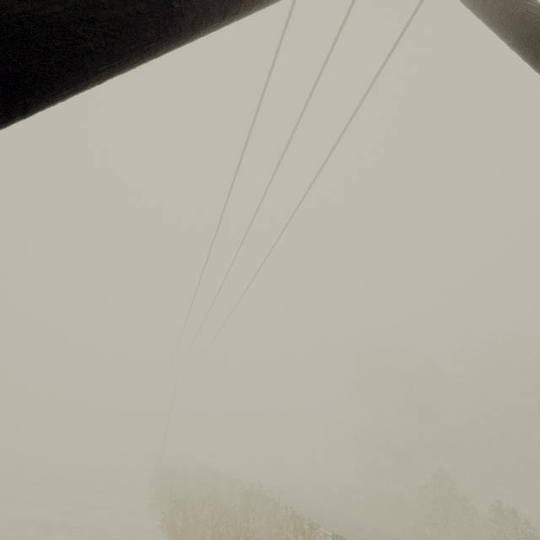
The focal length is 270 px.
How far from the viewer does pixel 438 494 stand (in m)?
18.1

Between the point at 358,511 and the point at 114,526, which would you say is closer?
the point at 114,526

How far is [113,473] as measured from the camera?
31.5 meters

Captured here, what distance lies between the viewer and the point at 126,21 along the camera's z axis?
0.63 metres

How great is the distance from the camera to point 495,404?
99.9 feet

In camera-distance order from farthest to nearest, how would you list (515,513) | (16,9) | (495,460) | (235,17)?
(495,460), (515,513), (235,17), (16,9)

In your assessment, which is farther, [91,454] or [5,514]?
[91,454]

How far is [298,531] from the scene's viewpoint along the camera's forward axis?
8938 millimetres

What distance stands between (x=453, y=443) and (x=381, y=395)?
1079cm

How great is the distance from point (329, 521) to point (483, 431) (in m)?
23.8

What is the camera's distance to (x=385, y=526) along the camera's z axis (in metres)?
18.5

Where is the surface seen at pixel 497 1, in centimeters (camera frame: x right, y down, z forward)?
(180, -213, 214)

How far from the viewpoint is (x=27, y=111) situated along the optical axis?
54 cm

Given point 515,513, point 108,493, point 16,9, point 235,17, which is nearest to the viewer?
point 16,9

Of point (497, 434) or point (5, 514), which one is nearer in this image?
point (5, 514)

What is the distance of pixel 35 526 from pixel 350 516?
63.9 ft

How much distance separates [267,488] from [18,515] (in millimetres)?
22201
